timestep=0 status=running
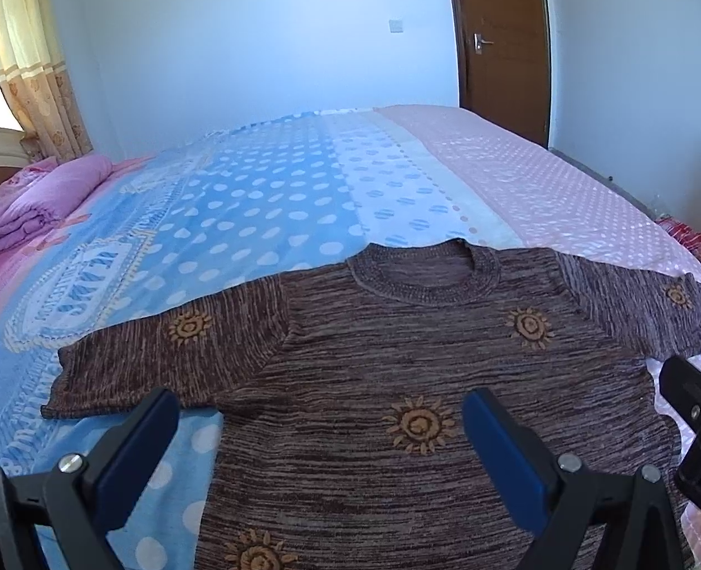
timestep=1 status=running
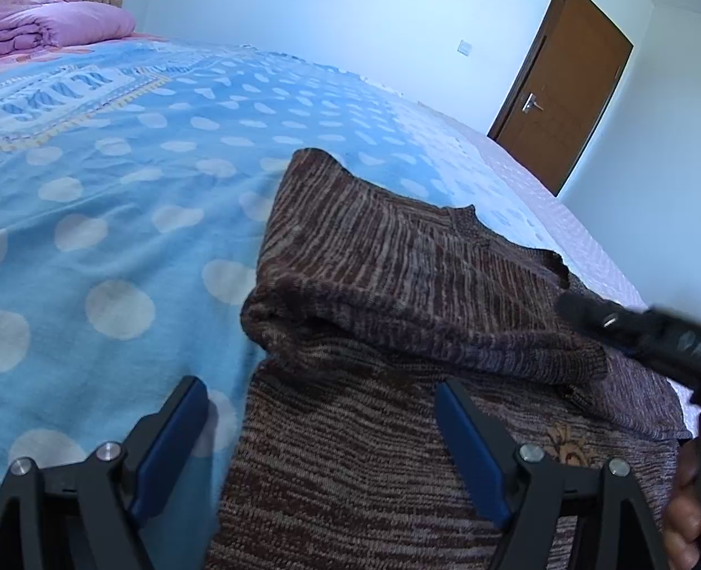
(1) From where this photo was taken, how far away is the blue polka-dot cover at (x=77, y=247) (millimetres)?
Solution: 124 mm
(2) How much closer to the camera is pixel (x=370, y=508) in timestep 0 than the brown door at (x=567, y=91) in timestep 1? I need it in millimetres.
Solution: 1642 mm
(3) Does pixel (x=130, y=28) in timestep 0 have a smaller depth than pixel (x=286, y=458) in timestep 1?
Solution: no
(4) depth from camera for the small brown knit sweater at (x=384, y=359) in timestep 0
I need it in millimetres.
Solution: 301 mm
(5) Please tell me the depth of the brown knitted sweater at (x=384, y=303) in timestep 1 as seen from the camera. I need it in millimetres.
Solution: 129 mm
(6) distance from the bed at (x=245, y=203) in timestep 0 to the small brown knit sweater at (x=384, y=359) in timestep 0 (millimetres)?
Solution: 461 mm
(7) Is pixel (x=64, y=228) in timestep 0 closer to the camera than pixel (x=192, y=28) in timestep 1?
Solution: yes
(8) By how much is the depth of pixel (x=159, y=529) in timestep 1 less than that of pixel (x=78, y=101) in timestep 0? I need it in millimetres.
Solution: 1268 mm
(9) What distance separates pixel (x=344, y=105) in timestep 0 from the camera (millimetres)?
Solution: 2071 mm
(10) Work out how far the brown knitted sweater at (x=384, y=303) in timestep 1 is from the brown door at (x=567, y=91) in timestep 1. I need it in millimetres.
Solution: 2758 mm
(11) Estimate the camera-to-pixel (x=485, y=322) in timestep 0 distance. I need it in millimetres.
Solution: 321 mm
